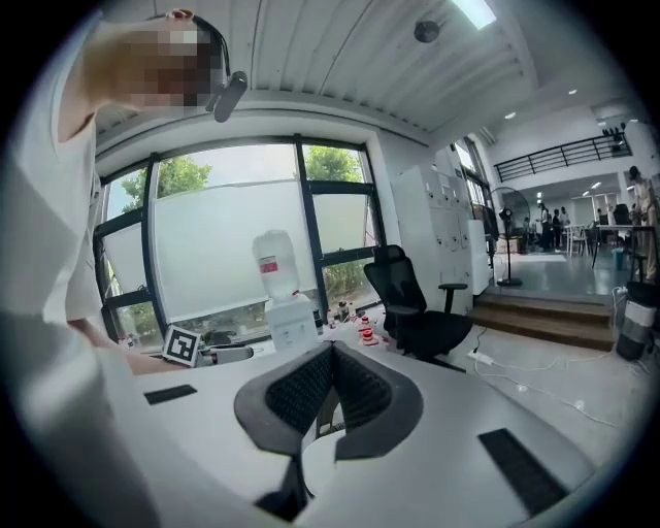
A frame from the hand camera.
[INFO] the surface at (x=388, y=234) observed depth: 186 centimeters.
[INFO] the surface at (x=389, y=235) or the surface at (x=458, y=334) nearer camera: The surface at (x=458, y=334).
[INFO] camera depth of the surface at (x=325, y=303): 161 centimeters.
